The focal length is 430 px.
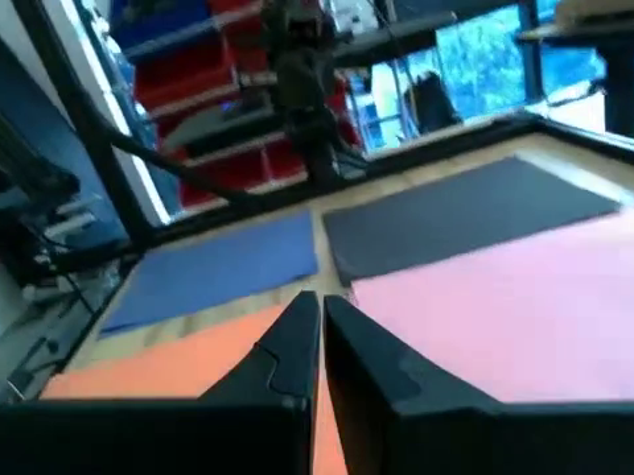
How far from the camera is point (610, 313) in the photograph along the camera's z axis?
0.349 m

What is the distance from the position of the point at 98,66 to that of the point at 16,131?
59.5 centimetres

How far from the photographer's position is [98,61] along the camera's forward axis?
7.514 feet

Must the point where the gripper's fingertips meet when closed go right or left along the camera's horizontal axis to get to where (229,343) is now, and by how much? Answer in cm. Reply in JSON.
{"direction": "left", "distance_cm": 9.3}

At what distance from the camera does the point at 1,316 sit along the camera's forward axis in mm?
2176

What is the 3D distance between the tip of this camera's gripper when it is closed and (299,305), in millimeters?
17

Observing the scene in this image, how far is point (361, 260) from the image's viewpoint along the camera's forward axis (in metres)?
0.525

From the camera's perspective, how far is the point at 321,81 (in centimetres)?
53.9

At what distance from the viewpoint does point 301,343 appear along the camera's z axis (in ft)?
0.243

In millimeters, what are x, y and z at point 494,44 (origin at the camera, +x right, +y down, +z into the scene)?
(1129, -1240, 2815)

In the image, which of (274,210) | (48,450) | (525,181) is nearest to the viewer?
(48,450)

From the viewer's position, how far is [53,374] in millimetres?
476

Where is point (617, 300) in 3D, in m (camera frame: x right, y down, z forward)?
(0.240, 0.050, 0.360)

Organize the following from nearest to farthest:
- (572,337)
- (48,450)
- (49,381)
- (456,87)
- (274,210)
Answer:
(48,450) → (572,337) → (49,381) → (274,210) → (456,87)

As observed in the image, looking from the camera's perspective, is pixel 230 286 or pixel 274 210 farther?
pixel 274 210

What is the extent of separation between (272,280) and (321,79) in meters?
0.261

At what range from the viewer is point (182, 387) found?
15.41 inches

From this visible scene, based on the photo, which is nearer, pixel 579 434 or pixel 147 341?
pixel 579 434

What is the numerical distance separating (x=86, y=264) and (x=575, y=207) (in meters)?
0.827

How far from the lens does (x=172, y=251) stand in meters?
0.726

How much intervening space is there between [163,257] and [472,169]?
1.728ft

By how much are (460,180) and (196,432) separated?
26.72 inches

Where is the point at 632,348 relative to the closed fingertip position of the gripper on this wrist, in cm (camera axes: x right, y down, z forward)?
(21.7, 5.9, 20.4)

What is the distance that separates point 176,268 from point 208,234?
0.411ft

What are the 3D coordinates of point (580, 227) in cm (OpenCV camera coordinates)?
(27.5, -1.0, 46.7)

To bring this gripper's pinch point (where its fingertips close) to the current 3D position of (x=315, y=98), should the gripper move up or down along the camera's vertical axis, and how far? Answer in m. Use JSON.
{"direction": "up", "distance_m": 0.196}

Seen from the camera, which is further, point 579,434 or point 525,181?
point 525,181
